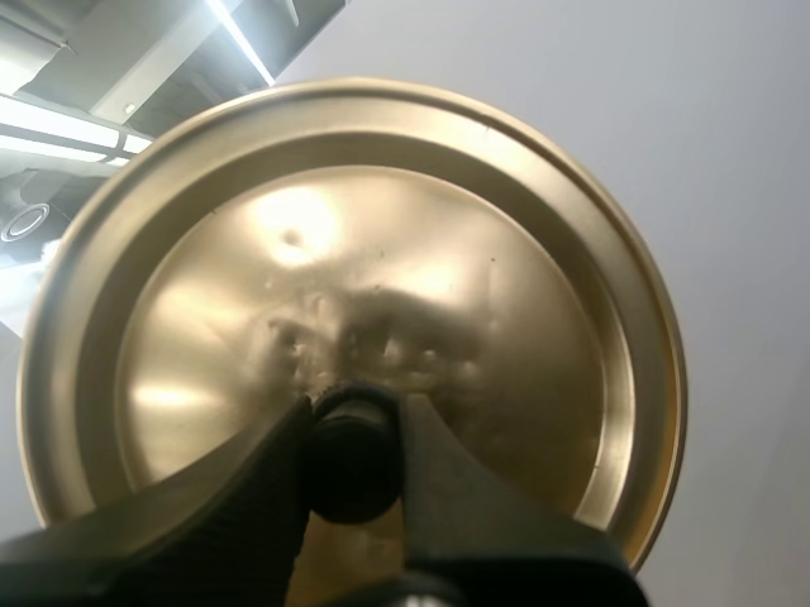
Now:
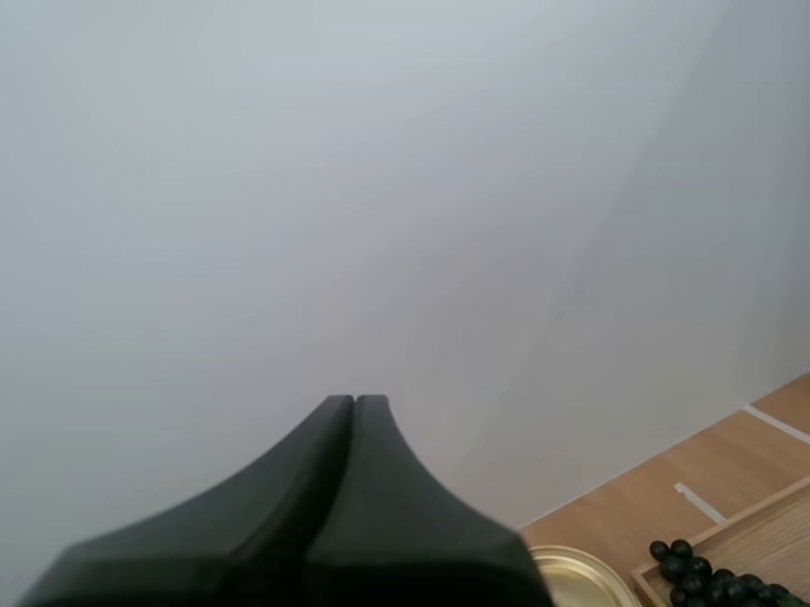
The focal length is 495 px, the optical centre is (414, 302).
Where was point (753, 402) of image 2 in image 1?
out of view
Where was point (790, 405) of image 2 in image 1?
out of view
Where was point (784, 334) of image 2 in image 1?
out of view
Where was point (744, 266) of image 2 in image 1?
out of view
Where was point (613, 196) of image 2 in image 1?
out of view
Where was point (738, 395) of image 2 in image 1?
out of view
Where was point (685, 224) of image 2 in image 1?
out of view
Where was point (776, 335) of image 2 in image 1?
out of view
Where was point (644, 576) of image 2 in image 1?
out of view
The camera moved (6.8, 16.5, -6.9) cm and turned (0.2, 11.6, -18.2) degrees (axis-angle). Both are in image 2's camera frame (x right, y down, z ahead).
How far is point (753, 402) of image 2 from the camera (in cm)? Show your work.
Same point in image 1: out of view, so can't triangulate
Depth by eye ~ 70.2 cm
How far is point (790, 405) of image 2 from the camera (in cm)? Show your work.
Same point in image 1: out of view, so can't triangulate
Depth by eye ~ 67.0 cm
